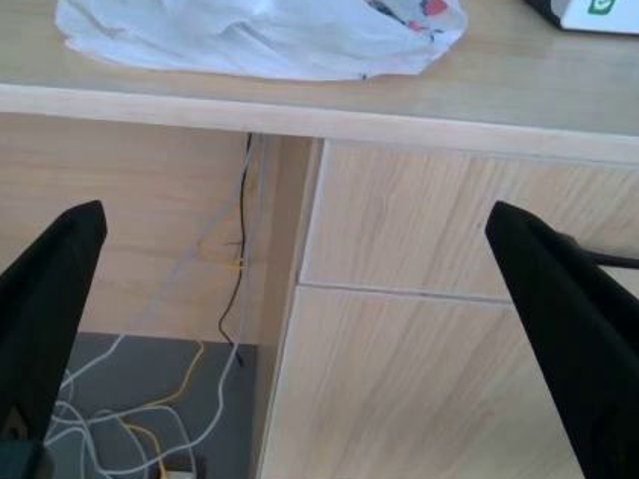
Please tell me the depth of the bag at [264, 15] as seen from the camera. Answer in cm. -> Maybe 24.3 centimeters.
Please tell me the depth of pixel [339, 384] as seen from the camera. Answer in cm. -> Maybe 49.7 centimeters.
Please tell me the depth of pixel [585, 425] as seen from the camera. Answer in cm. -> Maybe 9.8 centimeters.
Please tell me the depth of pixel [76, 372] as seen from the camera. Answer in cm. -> Maybe 115.7 centimeters.
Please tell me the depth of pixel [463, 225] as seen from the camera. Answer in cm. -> Maybe 35.8 centimeters.
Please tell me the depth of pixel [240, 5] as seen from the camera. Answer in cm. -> Maybe 23.7 centimeters.
